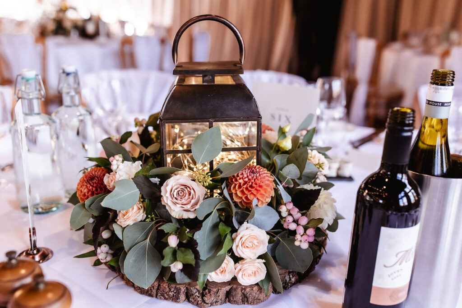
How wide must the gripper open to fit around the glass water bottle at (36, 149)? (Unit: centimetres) 7.2 cm
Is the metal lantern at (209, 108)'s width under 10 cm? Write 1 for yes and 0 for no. 0
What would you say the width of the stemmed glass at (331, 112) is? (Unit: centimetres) 6.8 cm
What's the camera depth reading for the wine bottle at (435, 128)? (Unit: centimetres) 88.3 cm
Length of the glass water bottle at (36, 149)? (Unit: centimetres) 24.8 cm
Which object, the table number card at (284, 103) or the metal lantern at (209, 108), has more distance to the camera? the table number card
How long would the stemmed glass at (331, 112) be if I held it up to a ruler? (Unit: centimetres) 18.3 cm
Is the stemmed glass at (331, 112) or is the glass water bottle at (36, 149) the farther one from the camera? the stemmed glass
